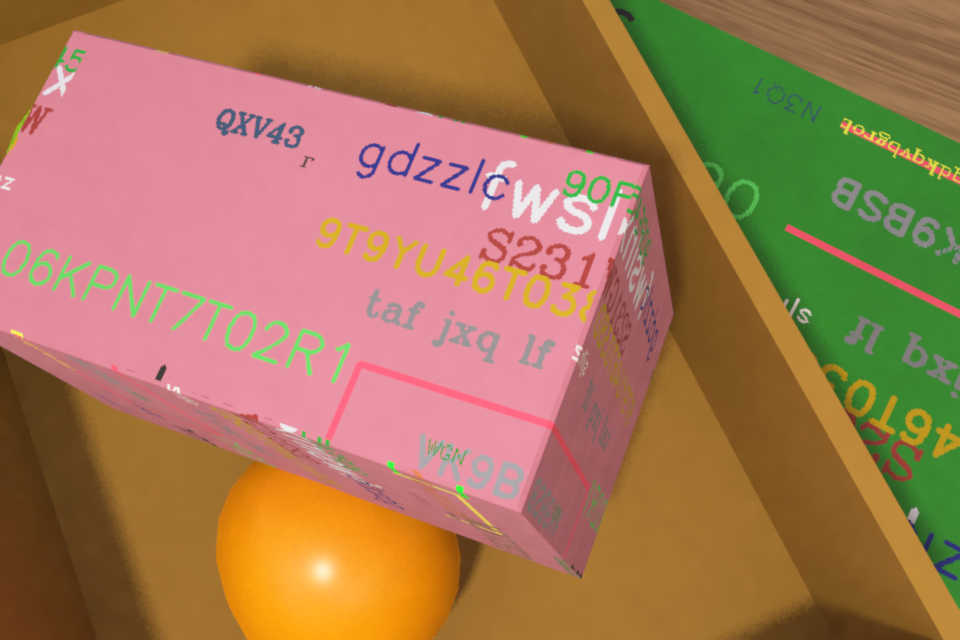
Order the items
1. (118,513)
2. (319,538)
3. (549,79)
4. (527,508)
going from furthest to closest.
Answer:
(549,79)
(118,513)
(319,538)
(527,508)

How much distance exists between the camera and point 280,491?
268 mm

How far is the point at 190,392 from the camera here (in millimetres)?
201

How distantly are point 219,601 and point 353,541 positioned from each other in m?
0.078

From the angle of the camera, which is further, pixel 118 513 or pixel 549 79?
pixel 549 79

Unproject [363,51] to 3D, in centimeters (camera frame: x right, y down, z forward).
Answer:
(-3.9, -9.0, 37.8)

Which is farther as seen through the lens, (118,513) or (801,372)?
(118,513)

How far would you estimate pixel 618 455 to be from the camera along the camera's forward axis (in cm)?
24.9

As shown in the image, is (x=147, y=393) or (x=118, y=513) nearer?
(x=147, y=393)

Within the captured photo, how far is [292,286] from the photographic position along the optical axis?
0.204 meters

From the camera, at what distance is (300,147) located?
0.704ft

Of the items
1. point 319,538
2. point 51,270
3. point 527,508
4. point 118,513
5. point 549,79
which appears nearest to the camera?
point 527,508

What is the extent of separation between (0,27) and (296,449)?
9.10 inches

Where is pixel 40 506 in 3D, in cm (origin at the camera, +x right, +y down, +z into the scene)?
(-12.2, 5.2, 31.5)

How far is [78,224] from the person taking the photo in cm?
21.9

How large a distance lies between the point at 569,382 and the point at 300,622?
110mm

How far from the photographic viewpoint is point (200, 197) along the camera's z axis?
0.707 feet

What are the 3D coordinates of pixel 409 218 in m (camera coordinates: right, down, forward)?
(-0.013, -0.018, 0.204)

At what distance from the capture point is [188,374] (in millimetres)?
202

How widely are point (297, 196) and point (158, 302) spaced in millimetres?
32

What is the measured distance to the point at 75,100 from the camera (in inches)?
9.08

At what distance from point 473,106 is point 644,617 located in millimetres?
169

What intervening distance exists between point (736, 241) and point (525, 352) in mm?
105
